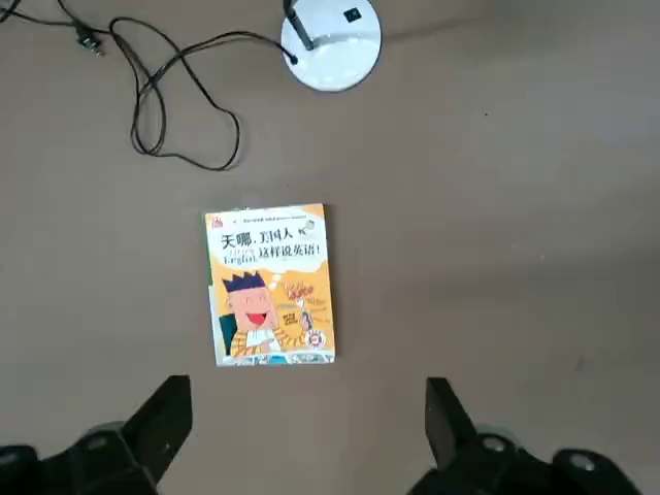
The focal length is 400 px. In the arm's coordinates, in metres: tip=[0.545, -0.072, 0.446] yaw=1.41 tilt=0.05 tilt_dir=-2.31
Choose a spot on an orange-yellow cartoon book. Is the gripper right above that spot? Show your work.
Orange-yellow cartoon book: at (269, 283)
Going straight down, the gripper lands at: (345, 257)
Offset right in the picture ≈ -0.111 m
Offset up in the picture ≈ -0.036 m
Picture right, in the arm's axes = (cos(yaw), sin(yaw)) = (cos(1.41), sin(1.41)) = (0.160, 0.987)
Picture up, in the arm's axes = (-sin(yaw), cos(yaw)) = (-0.987, 0.160)
Move = offset right × picture right + offset up × picture up = -0.111 × (0.160, 0.987) + (-0.036) × (-0.987, 0.160) = (0.018, -0.115) m
Goal = tip + move = (0.545, -0.072) + (0.018, -0.115) = (0.563, -0.187) m
Distance to move = √(0.018² + (-0.115)²) = 0.116 m
Lined up (within 0.02 m)? 0.116 ≥ 0.02, so no
